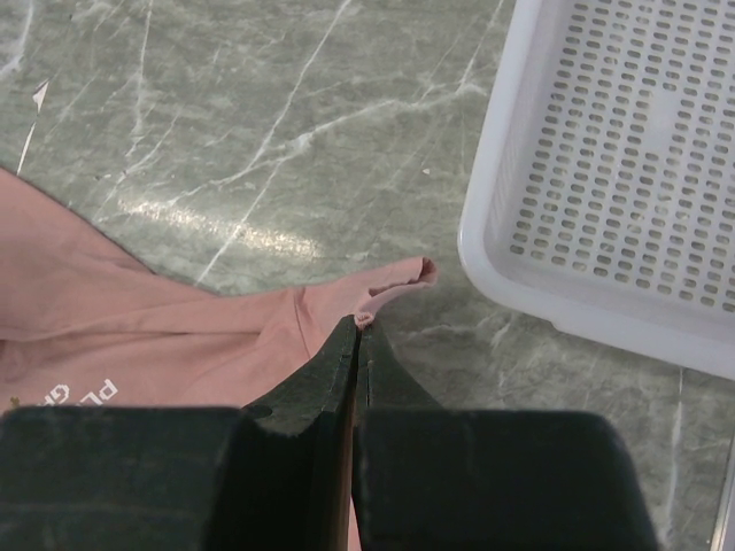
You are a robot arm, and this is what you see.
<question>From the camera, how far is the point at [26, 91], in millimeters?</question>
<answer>383 millimeters</answer>
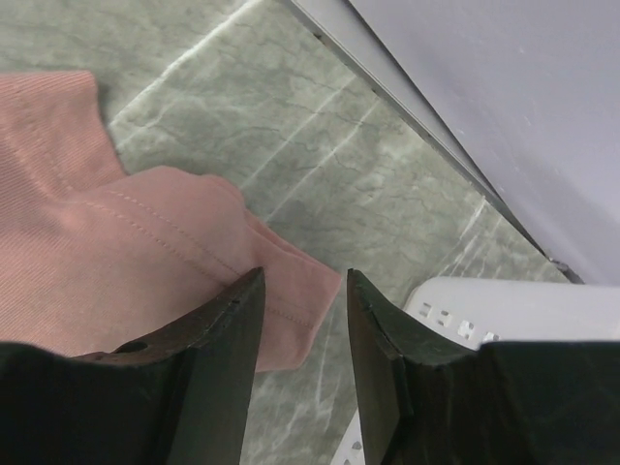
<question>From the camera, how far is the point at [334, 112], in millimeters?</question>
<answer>157 millimeters</answer>
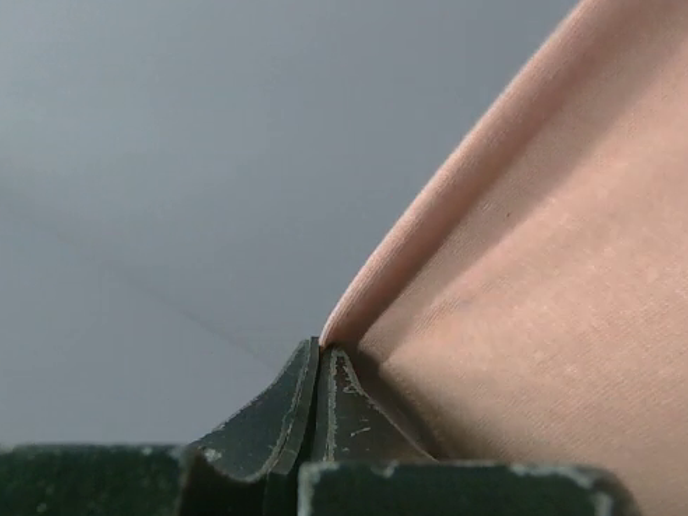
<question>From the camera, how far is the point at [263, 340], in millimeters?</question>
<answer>690 millimeters</answer>
